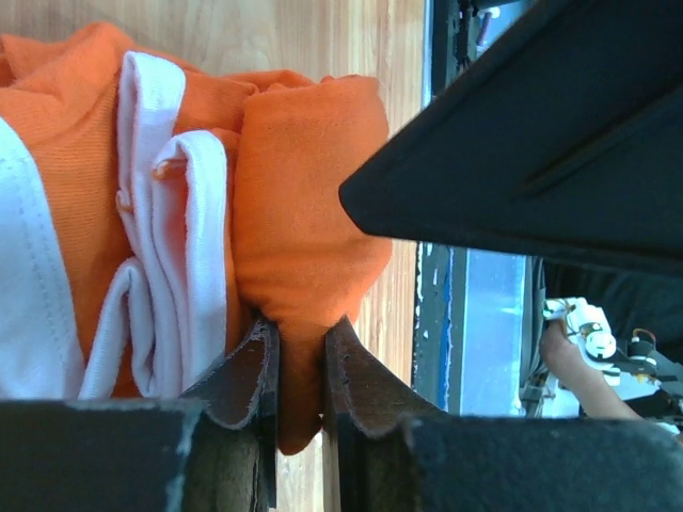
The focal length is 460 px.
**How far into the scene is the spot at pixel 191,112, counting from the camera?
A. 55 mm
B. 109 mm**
B

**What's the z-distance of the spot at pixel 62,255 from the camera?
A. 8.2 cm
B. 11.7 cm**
A

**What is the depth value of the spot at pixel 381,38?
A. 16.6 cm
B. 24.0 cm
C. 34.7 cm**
B

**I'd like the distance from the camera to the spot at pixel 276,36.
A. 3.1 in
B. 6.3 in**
B

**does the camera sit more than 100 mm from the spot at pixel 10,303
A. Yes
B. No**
B

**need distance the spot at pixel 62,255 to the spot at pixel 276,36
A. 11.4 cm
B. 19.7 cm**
A

